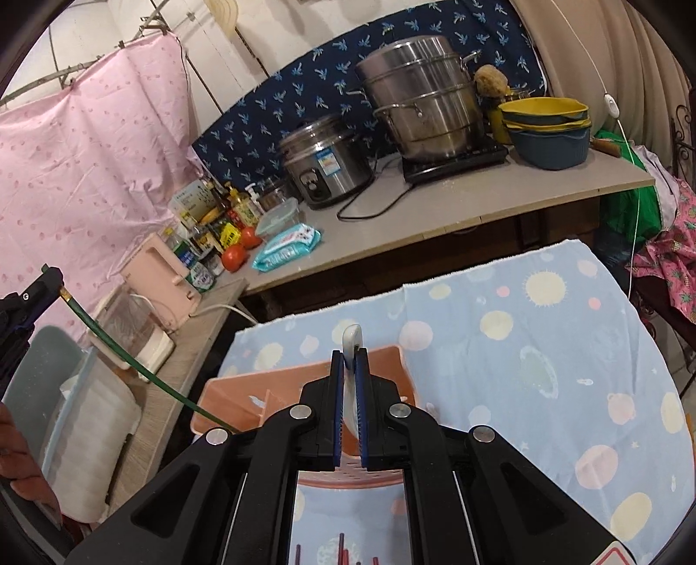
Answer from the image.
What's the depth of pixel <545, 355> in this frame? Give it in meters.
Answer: The camera is 0.237 meters from pixel <545, 355>.
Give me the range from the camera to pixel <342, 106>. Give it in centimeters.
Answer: About 81.6 centimeters.
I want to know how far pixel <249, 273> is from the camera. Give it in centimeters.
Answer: It's about 73.1 centimeters away.
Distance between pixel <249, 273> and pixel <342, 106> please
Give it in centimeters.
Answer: 68.1 centimeters or so.
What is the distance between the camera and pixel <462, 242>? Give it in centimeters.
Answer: Around 57.9 centimeters.
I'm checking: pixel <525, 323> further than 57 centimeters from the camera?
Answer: No
